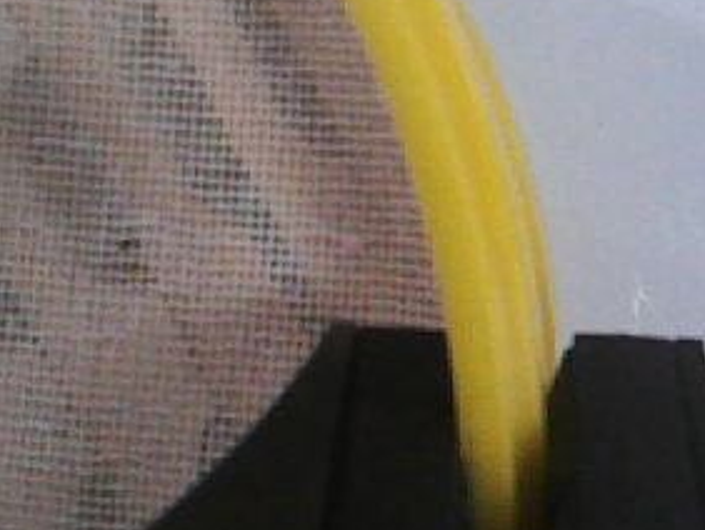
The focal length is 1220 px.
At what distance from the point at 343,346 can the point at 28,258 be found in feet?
0.182

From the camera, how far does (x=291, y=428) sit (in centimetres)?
9.6

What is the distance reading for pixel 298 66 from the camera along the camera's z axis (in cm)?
13.8

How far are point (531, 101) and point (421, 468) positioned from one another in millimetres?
150

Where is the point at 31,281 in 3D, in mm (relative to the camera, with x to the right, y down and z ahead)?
(-37, 2, 151)

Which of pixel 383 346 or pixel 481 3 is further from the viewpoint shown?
pixel 481 3

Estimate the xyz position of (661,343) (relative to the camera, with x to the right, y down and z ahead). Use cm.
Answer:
(2.8, 0.7, 11.1)

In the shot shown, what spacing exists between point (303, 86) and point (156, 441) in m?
0.044

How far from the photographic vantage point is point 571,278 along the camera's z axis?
0.232m

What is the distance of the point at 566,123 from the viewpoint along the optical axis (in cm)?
23.3

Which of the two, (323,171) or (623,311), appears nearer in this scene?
(323,171)

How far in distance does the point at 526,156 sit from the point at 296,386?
0.139 meters

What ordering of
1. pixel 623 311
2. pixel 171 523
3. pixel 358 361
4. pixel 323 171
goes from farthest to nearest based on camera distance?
pixel 623 311 > pixel 323 171 > pixel 358 361 > pixel 171 523

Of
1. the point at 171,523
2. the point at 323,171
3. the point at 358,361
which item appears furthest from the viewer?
the point at 323,171

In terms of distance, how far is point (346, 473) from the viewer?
93mm

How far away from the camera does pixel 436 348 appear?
11.0 cm

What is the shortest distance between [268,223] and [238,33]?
0.022m

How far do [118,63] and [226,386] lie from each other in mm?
39

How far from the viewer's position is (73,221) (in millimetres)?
149

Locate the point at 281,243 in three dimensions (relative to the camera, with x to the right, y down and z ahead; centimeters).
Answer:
(-0.8, -0.2, 14.1)

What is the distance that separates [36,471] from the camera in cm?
15.1

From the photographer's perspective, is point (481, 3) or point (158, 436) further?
point (481, 3)

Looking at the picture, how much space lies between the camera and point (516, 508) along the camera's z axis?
0.323 ft
